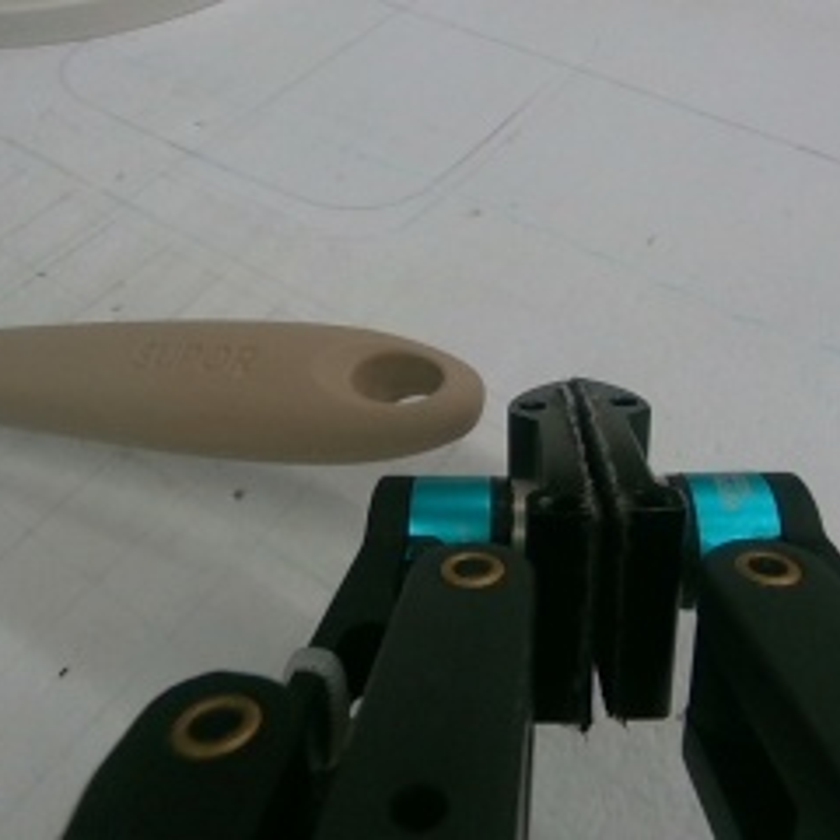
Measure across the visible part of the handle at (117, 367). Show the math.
Actual size ~ 2.3 cm
Edges: (117, 323), (117, 442)
Size in the image = 442 - 323 = 119 px
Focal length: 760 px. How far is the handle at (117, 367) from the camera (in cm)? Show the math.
Distance from the camera = focal length * actual size / size in the image = 760 * 2.3 / 119 = 14.7 cm
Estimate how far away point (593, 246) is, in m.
0.196
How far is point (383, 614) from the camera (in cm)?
7.5
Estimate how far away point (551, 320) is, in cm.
18.1
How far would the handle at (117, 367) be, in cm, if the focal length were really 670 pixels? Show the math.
Distance from the camera = focal length * actual size / size in the image = 670 * 2.3 / 119 = 12.9 cm
